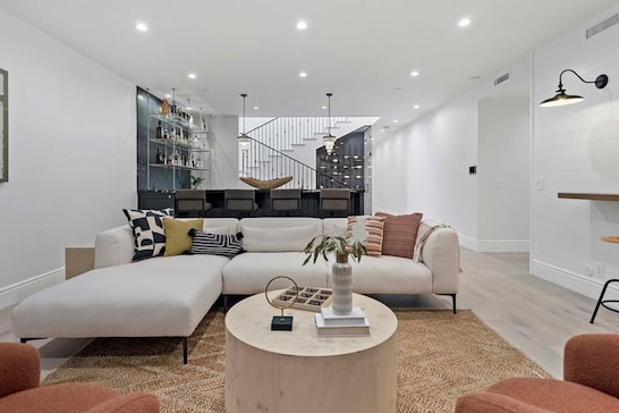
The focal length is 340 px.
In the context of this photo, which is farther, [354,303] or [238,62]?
[238,62]

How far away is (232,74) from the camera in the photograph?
5163 mm

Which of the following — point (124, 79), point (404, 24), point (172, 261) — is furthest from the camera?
point (124, 79)

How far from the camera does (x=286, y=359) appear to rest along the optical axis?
1467mm

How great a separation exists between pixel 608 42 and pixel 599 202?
5.21 ft

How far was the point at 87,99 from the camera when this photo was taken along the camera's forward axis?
4485mm

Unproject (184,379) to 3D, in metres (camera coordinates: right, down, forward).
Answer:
(-0.74, 1.01, 2.03)

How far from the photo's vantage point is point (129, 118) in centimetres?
555

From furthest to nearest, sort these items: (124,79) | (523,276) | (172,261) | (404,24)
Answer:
(124,79) > (523,276) > (404,24) > (172,261)

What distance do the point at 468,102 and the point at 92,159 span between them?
20.2ft

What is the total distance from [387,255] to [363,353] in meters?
1.98

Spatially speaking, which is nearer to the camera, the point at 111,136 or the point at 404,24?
the point at 404,24

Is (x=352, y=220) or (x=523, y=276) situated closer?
(x=352, y=220)

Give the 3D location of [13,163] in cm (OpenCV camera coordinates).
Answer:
(-298, -43, 333)

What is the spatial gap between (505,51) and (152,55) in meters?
4.56

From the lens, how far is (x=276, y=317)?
1.81m

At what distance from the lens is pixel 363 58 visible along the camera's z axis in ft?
15.0

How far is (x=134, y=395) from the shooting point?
90 cm

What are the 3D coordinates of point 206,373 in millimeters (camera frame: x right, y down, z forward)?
(-623, 1008, 2090)

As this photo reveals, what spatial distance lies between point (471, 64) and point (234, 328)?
4923 mm

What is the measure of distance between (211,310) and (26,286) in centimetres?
207

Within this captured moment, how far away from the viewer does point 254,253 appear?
350 cm

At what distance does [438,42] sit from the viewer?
4.11 metres
